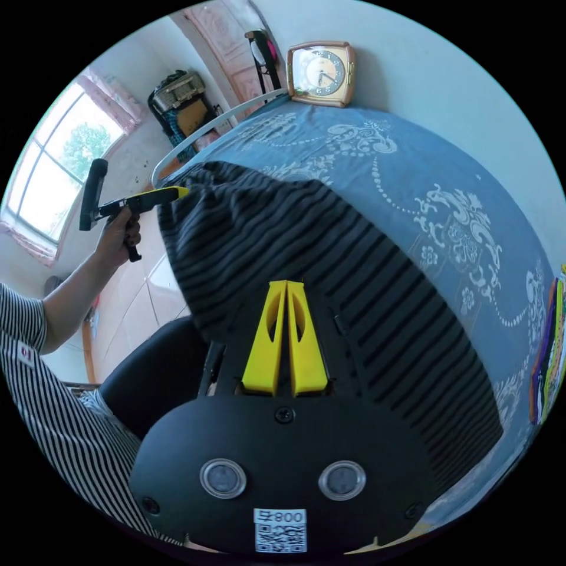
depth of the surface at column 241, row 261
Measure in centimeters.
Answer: 33.4 centimeters from the camera.
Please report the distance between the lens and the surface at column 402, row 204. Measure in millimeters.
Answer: Roughly 305 millimeters.
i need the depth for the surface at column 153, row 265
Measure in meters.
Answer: It's 1.466 meters away.
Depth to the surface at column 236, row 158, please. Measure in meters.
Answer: The camera is 0.510 meters from the surface at column 236, row 158.
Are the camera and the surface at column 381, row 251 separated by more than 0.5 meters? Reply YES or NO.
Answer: NO.
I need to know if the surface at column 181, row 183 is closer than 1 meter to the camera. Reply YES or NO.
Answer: YES.
